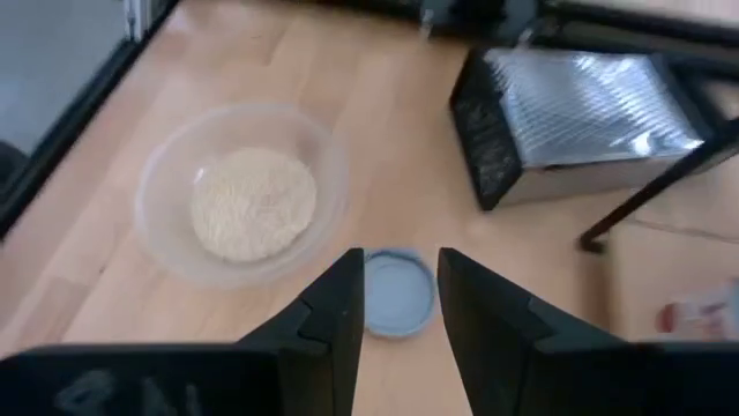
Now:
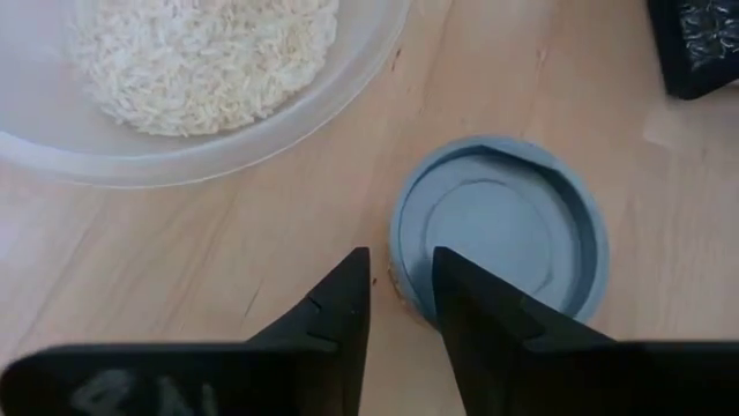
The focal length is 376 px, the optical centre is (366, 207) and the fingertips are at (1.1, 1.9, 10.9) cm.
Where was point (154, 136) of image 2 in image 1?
[238, 263]
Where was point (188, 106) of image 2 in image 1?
[252, 246]
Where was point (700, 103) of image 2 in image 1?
[498, 213]
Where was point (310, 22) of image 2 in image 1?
[303, 201]
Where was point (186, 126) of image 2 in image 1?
[251, 256]
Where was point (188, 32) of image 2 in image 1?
[247, 212]
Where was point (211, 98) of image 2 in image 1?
[261, 241]
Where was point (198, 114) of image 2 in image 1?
[256, 250]
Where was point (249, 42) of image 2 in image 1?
[276, 212]
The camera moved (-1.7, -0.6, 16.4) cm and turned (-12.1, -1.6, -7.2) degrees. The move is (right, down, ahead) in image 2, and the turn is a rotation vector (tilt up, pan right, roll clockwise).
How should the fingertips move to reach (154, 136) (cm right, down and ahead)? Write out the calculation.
Same point in image 1: (238, 263)
Lens distortion: small
With the camera's turn undone = (238, 263) rotated by (12.1, 1.6, 7.2) degrees = (249, 168)
Parallax in x = 249 - 154 = 95 px
Pixels from centre = 249 - 366 = -117 px
Depth = (focal length × move right - pixels from centre × move ahead) / parallax = (376 × (-1.7) - (-117) × 16.4) / 95 = (-639.2 - (-1918.8)) / 95 = 1279.6 / 95 = 13.5 cm
Right of the camera = (x - centre x) × depth / focal length = (154 - 366) × 13.5 / 376 = -7.6 cm
Down from the camera = (y - centre y) × depth / focal length = (136 - 207) × 13.5 / 376 = -2.5 cm
Offset = (right, down, depth) - fingertips = (-7.6, -2.5, 13.5) - (1.1, 1.9, 10.9) = (-8.7, -4.4, 2.6) cm
Between the fingers? no
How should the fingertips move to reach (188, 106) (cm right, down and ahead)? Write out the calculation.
Same point in image 1: (252, 246)
Lens distortion: small
With the camera's turn undone = (252, 246) rotated by (12.1, 1.6, 7.2) degrees = (264, 153)
Parallax in x = 264 - 188 = 76 px
Pixels from centre = 264 - 366 = -102 px
Depth = (focal length × move right - pixels from centre × move ahead) / parallax = (376 × (-1.7) - (-102) × 16.4) / 76 = (-639.2 - (-1672.8)) / 76 = 1033.6 / 76 = 13.6 cm
Right of the camera = (x - centre x) × depth / focal length = (188 - 366) × 13.6 / 376 = -6.4 cm
Down from the camera = (y - centre y) × depth / focal length = (106 - 207) × 13.6 / 376 = -3.7 cm
Offset = (right, down, depth) - fingertips = (-6.4, -3.7, 13.6) - (1.1, 1.9, 10.9) = (-7.5, -5.6, 2.7) cm
Between the fingers? no
